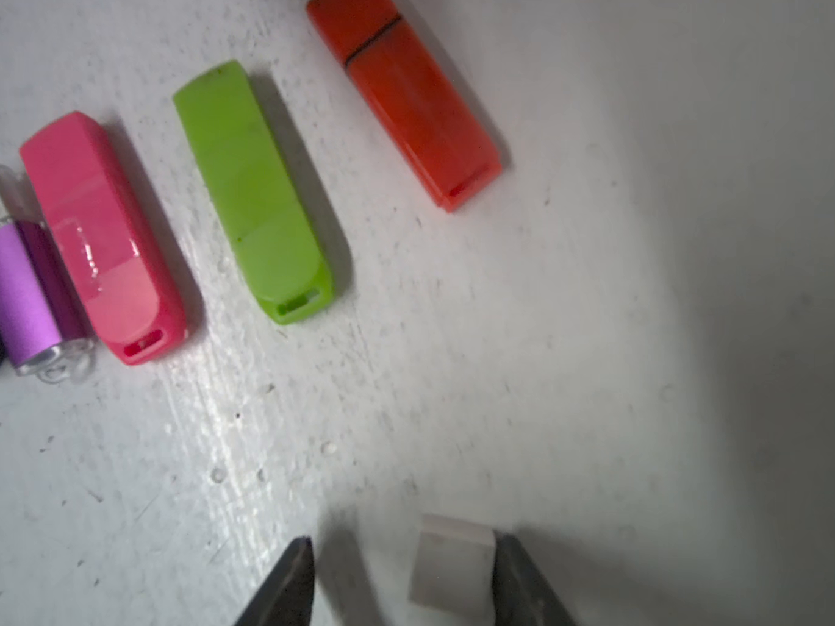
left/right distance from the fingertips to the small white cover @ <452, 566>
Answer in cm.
Right: 1.1 centimetres

